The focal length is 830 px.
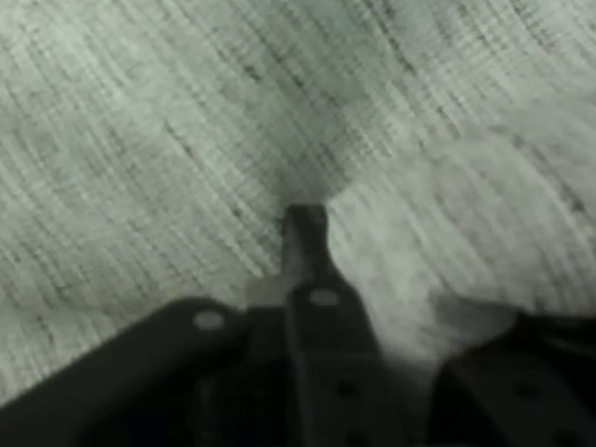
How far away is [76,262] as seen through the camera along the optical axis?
0.584ft

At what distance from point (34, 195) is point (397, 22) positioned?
0.277 ft

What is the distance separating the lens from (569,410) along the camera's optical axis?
4.01 inches

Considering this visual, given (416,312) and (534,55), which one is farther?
(534,55)

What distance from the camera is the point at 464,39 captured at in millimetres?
169

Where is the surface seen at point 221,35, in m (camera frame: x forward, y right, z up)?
(0.165, -0.015, 0.038)

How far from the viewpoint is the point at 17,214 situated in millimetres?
175

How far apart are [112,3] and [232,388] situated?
0.286 feet

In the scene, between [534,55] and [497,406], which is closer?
[497,406]

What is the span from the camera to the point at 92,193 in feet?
0.577

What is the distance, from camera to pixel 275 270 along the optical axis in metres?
0.176

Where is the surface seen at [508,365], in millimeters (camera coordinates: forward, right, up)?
(110, 25, -17)

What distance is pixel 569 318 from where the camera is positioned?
0.127m

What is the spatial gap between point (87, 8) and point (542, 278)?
10.4 centimetres

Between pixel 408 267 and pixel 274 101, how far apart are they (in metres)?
0.058

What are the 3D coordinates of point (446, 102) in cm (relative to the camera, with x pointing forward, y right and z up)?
(17.0, 2.9, 2.4)

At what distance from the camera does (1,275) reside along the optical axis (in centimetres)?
17.8

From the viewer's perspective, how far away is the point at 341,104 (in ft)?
0.566

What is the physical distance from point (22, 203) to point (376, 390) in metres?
0.103

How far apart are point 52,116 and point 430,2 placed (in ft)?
0.268

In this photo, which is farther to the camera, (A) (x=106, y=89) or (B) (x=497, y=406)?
(A) (x=106, y=89)
